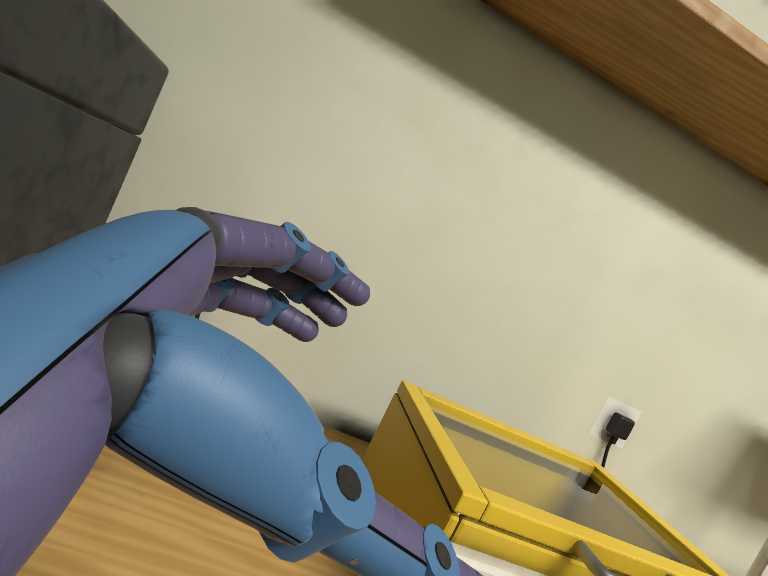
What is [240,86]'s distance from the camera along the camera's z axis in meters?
0.626

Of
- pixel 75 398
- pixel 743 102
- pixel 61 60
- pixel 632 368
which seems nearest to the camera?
pixel 75 398

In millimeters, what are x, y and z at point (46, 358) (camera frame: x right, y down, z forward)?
(-50, 10, 64)

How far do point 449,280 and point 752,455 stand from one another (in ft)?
2.378

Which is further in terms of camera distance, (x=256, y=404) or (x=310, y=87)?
(x=310, y=87)

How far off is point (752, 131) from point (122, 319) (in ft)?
2.833

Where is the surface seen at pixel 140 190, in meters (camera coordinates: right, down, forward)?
(-0.349, -0.140, 0.626)

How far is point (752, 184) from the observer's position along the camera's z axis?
0.774 m

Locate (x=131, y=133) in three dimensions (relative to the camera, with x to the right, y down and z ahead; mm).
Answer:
(-296, -181, 511)

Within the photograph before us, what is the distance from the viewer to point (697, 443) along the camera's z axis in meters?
0.839

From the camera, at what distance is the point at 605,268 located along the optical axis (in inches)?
29.73

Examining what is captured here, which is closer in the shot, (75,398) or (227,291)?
(75,398)

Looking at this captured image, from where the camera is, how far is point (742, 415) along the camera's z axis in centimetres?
84.5

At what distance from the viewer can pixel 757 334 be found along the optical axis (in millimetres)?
823

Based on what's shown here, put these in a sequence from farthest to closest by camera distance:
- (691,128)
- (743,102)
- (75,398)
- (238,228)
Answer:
(691,128) > (743,102) > (238,228) > (75,398)

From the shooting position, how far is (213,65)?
0.617 meters

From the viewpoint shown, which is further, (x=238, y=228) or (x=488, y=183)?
(x=488, y=183)

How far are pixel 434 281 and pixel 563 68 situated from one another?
394 millimetres

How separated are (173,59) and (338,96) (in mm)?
231

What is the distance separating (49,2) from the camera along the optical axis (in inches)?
11.92

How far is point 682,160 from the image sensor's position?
74.7 cm
